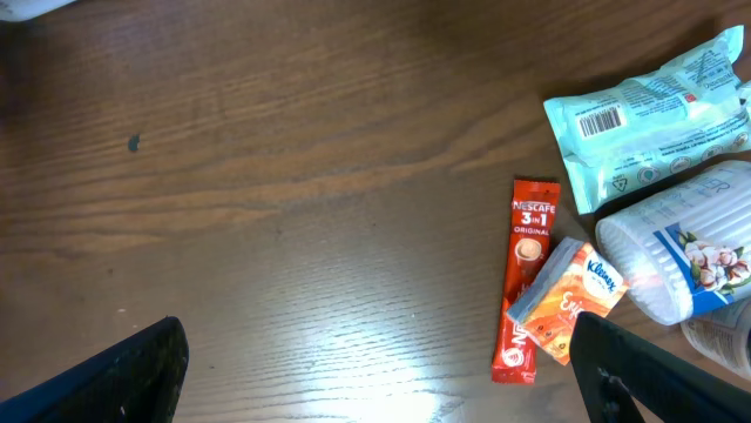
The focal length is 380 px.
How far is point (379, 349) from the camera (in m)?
0.309
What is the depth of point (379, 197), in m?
0.302
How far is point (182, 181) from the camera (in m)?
0.317
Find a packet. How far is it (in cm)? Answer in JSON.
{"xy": [640, 129], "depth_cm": 25.3}
